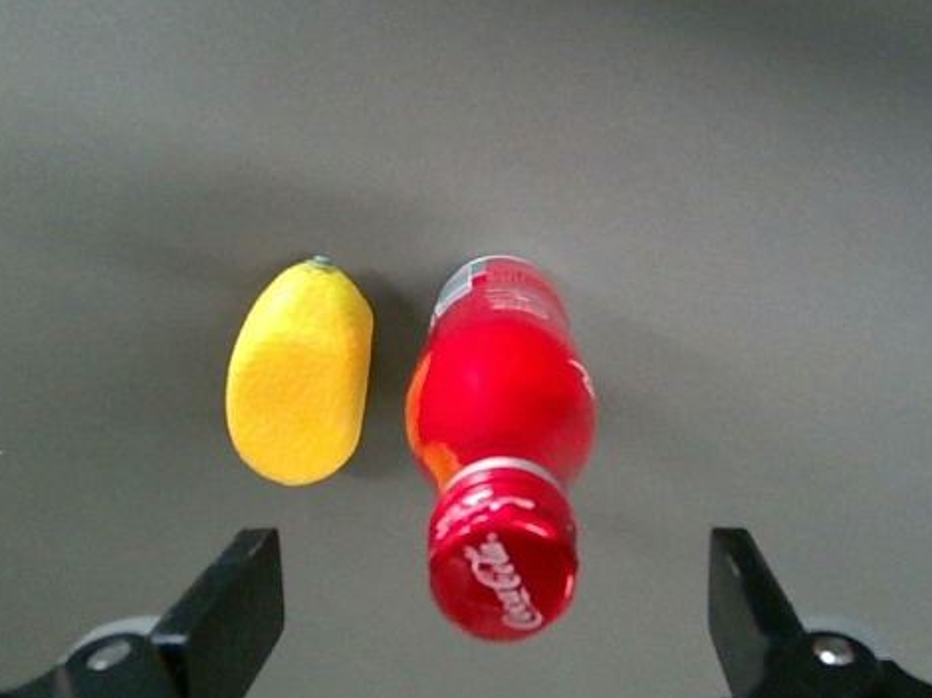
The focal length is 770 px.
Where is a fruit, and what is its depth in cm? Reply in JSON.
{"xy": [302, 346], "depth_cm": 25.6}
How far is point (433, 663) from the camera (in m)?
0.33
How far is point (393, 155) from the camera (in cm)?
28.4
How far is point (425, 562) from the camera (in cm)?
32.0
